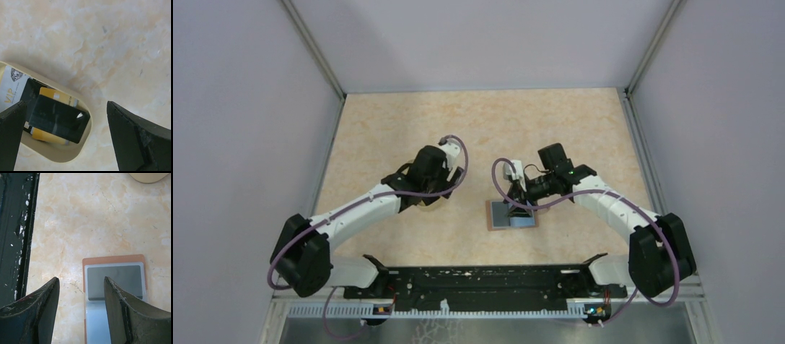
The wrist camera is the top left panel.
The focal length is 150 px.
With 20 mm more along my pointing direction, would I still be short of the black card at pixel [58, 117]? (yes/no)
yes
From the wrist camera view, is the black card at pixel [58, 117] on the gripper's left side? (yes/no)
yes
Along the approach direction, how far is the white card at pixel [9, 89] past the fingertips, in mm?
82 mm
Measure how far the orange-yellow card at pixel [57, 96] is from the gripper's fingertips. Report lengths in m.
0.083 m
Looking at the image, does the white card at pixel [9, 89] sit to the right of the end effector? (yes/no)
no
